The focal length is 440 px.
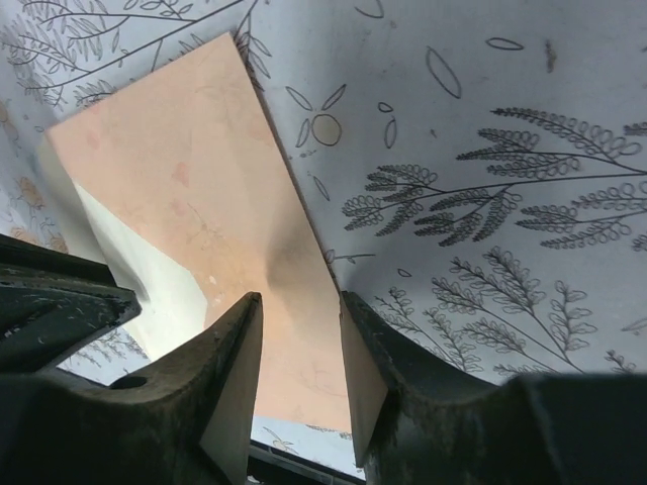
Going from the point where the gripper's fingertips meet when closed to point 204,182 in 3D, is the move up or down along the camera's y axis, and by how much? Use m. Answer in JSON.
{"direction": "up", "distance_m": 0.041}

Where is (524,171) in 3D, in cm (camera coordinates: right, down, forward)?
(4.7, -1.7, 10.4)

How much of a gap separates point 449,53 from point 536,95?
21 mm

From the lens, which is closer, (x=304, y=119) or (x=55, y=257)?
(x=304, y=119)

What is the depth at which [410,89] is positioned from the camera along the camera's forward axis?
4.19 inches

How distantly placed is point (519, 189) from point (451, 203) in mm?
17

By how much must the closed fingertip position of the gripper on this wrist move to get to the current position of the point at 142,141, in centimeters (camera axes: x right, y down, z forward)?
(-5.9, -5.7, 1.0)

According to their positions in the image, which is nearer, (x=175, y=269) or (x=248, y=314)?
(x=248, y=314)

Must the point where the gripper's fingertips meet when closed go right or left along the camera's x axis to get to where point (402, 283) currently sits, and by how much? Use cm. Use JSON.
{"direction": "right", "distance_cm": 3.2}

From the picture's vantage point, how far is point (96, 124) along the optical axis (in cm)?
16.8

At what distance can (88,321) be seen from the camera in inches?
7.24

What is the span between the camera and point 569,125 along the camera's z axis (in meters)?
0.10

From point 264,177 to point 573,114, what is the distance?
0.282ft

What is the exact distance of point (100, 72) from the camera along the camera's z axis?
0.502 ft

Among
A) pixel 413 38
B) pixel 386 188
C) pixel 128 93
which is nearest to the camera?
pixel 413 38

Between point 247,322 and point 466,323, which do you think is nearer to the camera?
point 247,322

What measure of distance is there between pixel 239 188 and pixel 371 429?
0.302ft

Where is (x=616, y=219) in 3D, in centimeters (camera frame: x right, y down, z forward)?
(6.5, -0.5, 10.0)

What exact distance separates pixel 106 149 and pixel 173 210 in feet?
0.12

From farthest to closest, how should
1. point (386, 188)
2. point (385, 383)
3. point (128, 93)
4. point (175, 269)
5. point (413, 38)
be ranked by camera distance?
point (175, 269)
point (128, 93)
point (386, 188)
point (413, 38)
point (385, 383)

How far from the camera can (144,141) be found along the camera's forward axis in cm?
15.8

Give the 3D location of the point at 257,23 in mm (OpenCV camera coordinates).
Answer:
(-18, -58, 116)

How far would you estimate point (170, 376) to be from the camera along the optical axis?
7.6 cm

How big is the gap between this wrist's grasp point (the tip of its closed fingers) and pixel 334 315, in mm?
16

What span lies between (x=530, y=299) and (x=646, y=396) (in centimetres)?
9.2

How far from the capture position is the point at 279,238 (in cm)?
15.1

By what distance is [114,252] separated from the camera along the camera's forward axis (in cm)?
20.0
